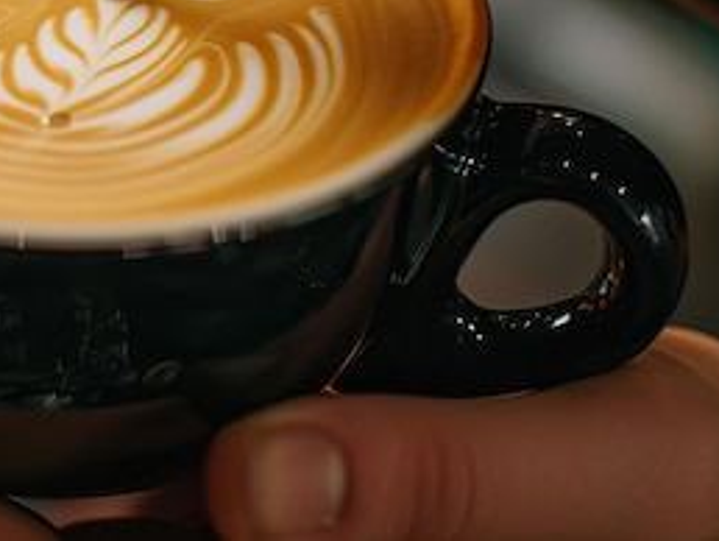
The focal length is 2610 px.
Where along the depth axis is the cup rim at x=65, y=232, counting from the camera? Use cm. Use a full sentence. Along the camera's viewing axis, the cup rim at x=65, y=232 is 32 centimetres out.
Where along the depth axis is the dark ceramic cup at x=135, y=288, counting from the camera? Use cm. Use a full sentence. Along the camera's viewing axis, the dark ceramic cup at x=135, y=288 is 32 centimetres out.
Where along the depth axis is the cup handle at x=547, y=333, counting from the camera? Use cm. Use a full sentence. Along the camera's viewing axis, the cup handle at x=547, y=333 is 36 centimetres out.
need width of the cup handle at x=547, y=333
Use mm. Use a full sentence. The real-world width of the cup handle at x=547, y=333 is close to 38 millimetres.
